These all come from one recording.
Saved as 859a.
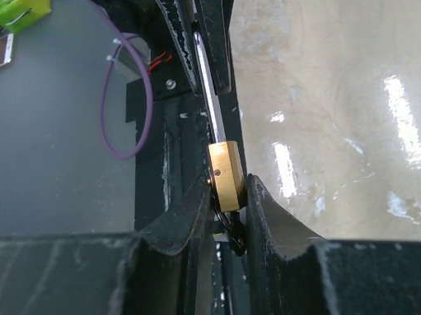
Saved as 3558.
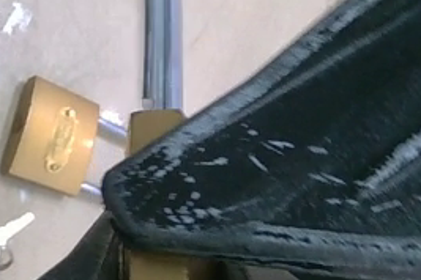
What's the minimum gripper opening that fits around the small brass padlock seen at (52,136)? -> About 47 mm
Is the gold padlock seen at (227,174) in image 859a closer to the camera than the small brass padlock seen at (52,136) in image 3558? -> Yes
